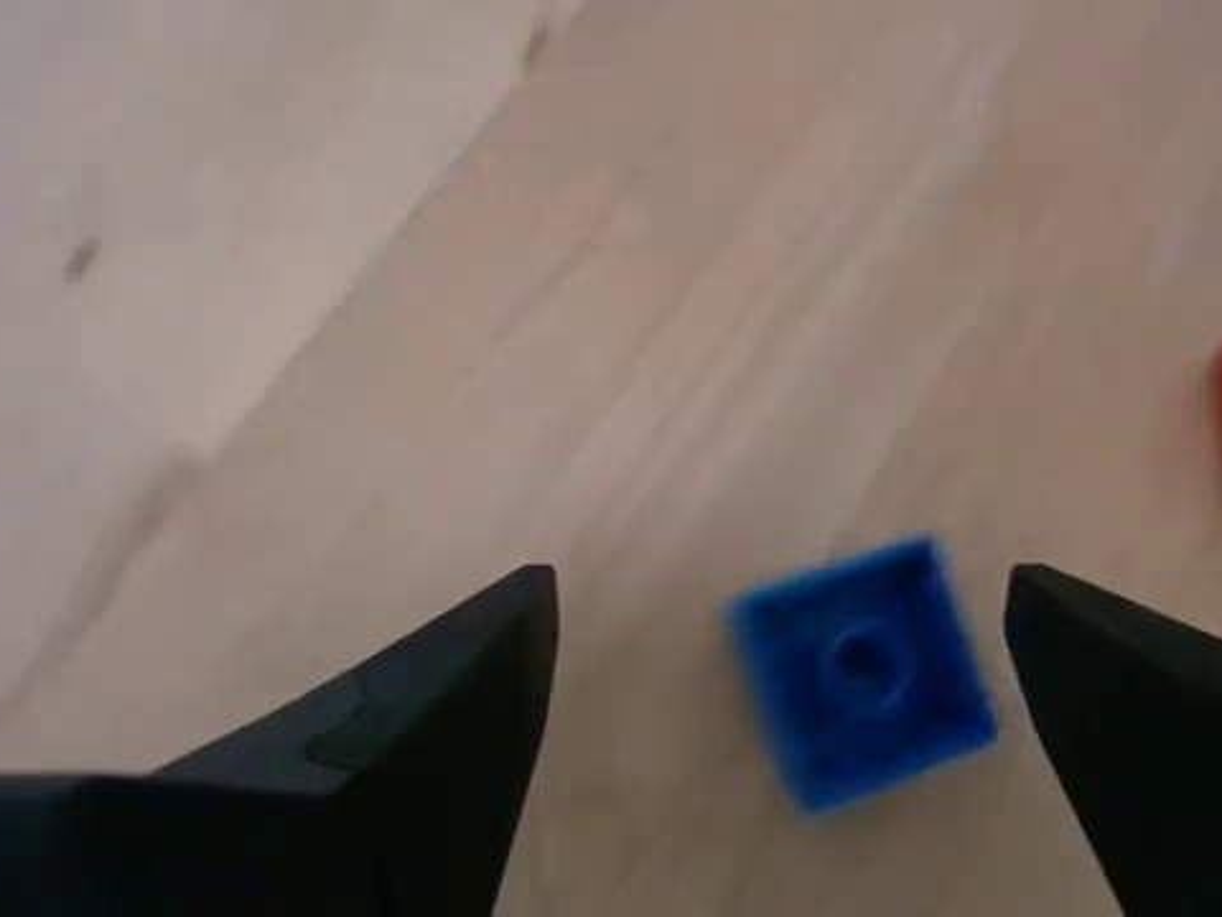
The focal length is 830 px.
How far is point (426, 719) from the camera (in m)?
0.069
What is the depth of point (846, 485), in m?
0.149
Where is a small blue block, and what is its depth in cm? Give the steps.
Position in the image: (854, 645)
Edges: (828, 567), (899, 780)
Size in pixels = sqrt((899 - 828)^2 + (780 - 567)^2) = 225 px
Real size ≈ 3.5 cm
Depth = focal length * real size / size in pixels = 830 * 3.5 / 225 = 12.9 cm
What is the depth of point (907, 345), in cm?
15.4
